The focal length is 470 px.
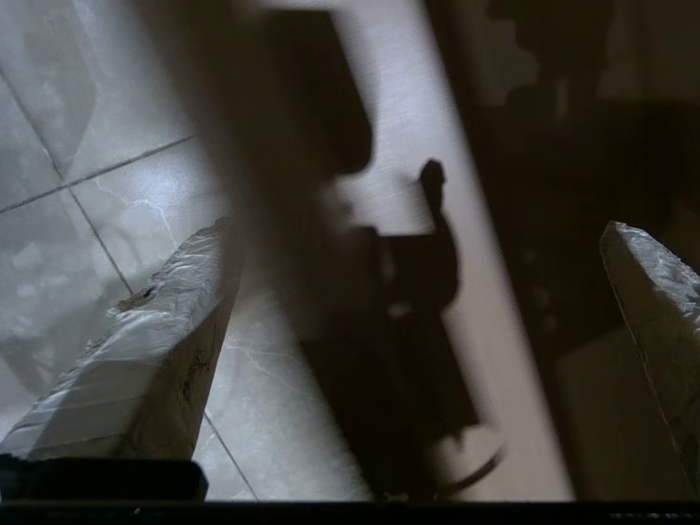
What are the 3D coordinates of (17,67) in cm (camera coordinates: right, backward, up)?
(-32.2, -48.8, 19.0)

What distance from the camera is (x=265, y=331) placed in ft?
1.883

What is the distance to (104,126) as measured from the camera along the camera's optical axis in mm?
505

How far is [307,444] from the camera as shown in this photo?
62.2cm

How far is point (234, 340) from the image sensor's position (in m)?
0.576

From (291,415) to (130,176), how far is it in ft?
1.110

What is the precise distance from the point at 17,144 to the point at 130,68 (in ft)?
0.461

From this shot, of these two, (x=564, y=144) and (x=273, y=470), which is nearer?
(x=564, y=144)

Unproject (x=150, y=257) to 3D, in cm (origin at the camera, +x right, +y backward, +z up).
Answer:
(-22.0, -54.5, 0.6)

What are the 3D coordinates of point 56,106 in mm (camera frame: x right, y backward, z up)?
(-293, -498, 157)

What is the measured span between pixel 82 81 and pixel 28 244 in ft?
0.609

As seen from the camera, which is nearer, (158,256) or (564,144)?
(564,144)

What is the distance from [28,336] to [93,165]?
0.216 metres

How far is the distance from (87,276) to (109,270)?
0.082ft

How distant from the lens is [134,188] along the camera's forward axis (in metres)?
0.523

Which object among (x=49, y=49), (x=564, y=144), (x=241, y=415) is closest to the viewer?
(x=564, y=144)

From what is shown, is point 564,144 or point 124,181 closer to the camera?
point 564,144

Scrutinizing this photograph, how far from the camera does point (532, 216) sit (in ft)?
0.956

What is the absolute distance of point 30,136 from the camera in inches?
19.90

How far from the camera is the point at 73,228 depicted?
20.98 inches

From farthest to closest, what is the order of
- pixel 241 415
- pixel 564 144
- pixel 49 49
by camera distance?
pixel 241 415
pixel 49 49
pixel 564 144

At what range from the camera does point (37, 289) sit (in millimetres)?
551

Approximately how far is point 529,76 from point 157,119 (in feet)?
1.248
